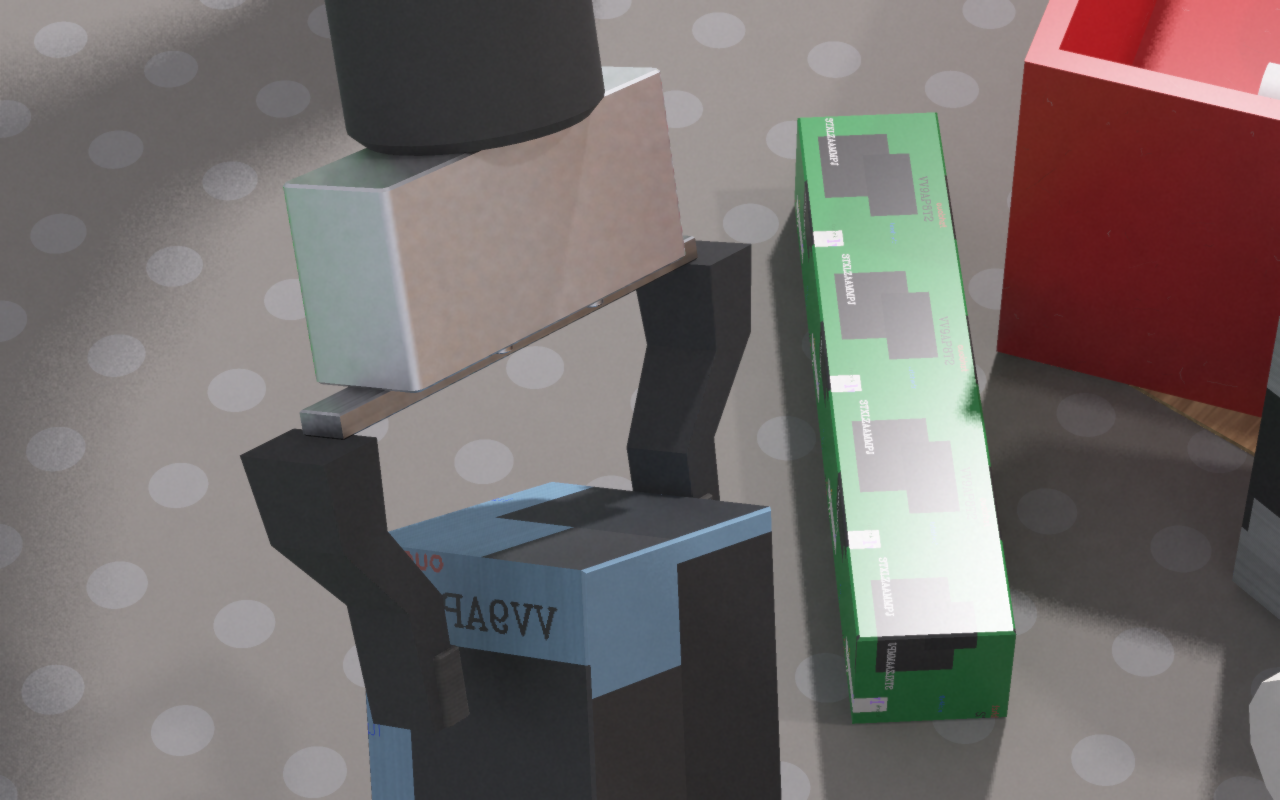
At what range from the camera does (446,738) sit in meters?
0.836

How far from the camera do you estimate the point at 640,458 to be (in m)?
0.882

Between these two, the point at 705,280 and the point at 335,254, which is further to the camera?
the point at 705,280

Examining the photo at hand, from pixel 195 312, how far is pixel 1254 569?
33.3cm

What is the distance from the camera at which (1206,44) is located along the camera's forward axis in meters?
1.201

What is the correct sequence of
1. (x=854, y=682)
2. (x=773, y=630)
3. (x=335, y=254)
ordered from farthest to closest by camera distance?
(x=854, y=682)
(x=773, y=630)
(x=335, y=254)

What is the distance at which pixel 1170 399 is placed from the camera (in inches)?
43.31

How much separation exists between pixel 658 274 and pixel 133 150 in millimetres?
359

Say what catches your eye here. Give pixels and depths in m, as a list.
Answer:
- box (901,424): 1.044 m

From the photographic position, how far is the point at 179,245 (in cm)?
114.8

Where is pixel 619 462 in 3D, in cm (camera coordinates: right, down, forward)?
(-0.6, 1.9, 108.7)

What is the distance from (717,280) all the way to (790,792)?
192 millimetres

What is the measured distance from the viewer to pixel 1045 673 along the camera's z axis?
1033mm

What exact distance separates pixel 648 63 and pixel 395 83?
16.63 inches

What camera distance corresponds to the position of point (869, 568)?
39.72 inches

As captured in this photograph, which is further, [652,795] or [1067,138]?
[1067,138]

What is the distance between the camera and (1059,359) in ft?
3.631

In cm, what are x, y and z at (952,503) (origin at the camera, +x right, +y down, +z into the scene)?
(8.8, 2.9, 102.4)
